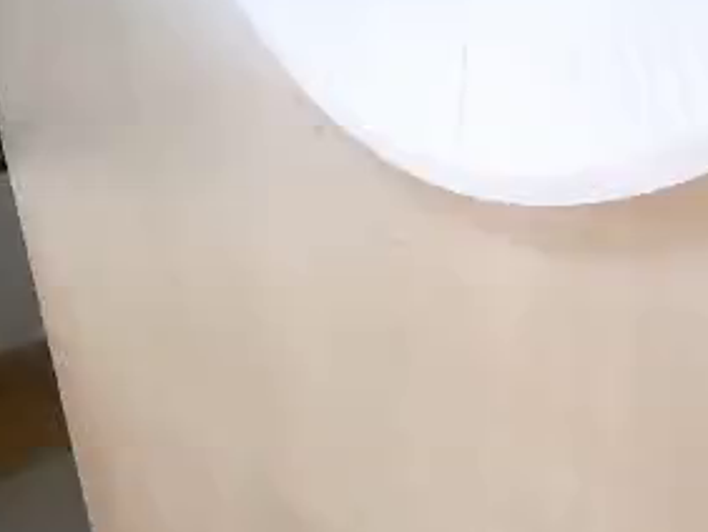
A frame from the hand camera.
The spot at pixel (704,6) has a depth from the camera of 10.2 centimetres.
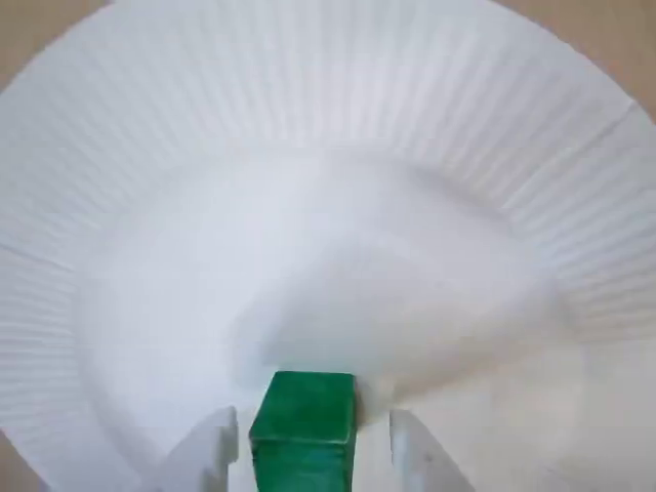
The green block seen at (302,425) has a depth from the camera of 9.1 centimetres.
